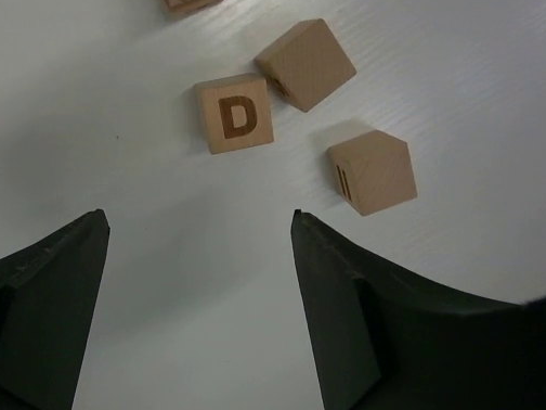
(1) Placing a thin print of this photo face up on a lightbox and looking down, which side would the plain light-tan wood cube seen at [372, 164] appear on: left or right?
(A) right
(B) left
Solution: (A)
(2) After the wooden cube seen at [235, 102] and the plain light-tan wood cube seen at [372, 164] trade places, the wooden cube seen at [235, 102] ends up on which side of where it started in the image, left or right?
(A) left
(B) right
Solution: (B)
